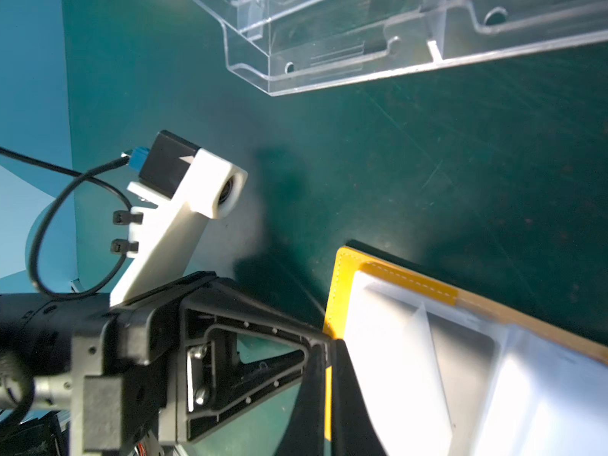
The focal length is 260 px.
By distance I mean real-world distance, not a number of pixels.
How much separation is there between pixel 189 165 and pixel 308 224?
0.071m

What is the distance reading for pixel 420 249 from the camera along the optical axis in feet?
0.380

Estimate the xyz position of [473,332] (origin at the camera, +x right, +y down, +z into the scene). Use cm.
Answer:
(6.9, 3.9, 10.3)

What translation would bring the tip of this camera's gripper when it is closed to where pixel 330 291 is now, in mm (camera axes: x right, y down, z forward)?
(10, -11, 48)

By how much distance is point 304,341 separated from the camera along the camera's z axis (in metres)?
0.144

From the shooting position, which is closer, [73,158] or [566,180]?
[566,180]

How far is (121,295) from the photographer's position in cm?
13.5

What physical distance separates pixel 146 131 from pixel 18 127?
0.338 meters

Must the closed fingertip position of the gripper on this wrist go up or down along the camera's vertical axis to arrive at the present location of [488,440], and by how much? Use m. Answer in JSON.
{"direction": "down", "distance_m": 0.035}

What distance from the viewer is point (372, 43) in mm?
113

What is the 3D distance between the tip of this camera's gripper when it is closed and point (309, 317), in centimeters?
6.8

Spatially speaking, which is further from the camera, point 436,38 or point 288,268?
point 288,268

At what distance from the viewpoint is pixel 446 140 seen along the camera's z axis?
10.2 cm

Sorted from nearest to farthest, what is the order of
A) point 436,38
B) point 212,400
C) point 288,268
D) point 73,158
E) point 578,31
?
point 578,31, point 436,38, point 212,400, point 288,268, point 73,158

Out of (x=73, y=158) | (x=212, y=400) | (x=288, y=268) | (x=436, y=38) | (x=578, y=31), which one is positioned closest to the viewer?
(x=578, y=31)

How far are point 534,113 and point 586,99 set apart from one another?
1.3 centimetres

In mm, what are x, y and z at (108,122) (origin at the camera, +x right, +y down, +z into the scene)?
(-254, -130, 342)

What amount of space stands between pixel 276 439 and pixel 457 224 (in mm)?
198

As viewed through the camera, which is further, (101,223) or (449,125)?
(101,223)

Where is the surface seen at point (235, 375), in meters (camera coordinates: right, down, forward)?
(-0.038, 0.077, 0.153)

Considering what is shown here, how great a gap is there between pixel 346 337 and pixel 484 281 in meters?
0.072

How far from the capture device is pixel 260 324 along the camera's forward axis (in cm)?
13.9

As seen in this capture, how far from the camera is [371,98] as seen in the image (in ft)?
0.392

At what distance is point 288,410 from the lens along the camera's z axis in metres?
0.191

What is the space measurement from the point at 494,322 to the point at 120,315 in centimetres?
15.3

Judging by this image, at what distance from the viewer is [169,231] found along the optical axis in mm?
140

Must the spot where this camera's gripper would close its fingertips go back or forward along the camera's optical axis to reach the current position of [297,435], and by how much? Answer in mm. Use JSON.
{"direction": "back", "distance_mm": 36}
